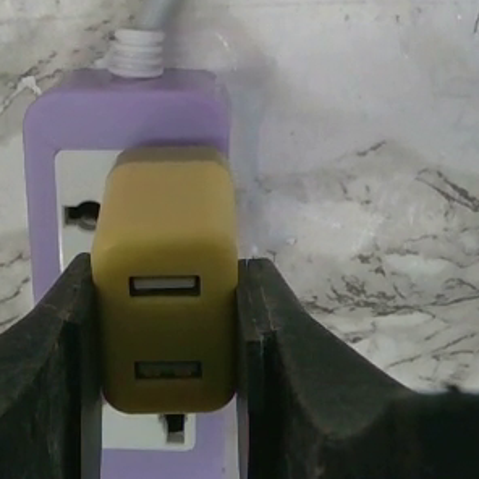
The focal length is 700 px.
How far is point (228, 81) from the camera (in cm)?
19.0
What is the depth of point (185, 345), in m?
0.12
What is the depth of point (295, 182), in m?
0.20
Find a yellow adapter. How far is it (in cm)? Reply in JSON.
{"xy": [162, 254], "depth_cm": 12.1}
